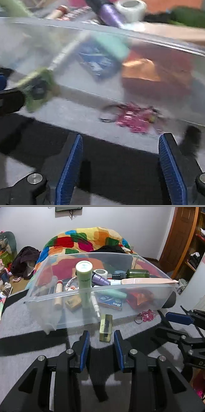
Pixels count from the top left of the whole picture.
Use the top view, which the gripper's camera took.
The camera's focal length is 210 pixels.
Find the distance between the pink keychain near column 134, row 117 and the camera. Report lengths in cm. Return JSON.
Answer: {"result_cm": 16}
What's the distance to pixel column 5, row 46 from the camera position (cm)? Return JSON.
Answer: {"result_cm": 19}
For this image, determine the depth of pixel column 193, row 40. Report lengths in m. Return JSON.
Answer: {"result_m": 0.10}
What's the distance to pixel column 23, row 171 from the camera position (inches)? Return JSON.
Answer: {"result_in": 6}
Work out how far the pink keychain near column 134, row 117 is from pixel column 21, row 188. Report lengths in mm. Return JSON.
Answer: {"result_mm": 105}
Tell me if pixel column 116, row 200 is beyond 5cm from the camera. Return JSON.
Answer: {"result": true}
